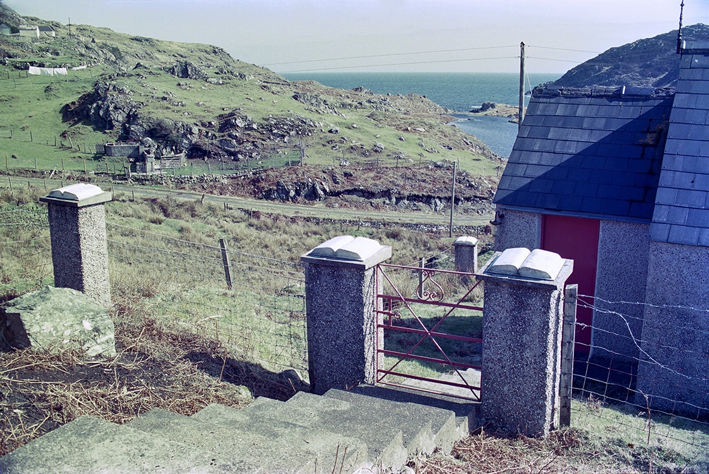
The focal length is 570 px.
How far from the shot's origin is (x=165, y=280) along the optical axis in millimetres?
10141

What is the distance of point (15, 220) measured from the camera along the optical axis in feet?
51.8

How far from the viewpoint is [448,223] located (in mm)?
31906

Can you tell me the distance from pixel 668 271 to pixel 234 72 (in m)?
63.2

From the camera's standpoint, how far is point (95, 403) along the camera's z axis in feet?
16.9

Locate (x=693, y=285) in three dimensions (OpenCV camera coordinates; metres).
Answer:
(5.32, 0.76, 8.93)

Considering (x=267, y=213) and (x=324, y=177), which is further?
(x=324, y=177)

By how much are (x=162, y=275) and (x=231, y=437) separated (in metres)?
7.41

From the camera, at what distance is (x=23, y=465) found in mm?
3197

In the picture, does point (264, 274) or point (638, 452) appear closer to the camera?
point (638, 452)

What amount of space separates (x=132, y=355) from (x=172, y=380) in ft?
2.61

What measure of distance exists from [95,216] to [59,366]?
112 inches

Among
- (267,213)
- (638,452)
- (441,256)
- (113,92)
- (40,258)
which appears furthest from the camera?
(113,92)

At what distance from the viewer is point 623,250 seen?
11.0 metres

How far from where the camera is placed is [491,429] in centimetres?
566

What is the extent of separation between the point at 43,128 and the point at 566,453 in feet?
161

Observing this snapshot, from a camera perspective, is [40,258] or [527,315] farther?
[40,258]

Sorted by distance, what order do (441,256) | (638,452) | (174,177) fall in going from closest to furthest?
(638,452) < (441,256) < (174,177)

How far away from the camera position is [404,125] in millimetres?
63469

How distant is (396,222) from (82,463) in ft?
92.4

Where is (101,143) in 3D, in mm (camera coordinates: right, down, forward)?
(-18747, -6906, 42188)

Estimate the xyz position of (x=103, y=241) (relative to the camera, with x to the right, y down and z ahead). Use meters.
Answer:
(-3.63, 0.06, 8.22)

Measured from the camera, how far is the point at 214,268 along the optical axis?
611 inches
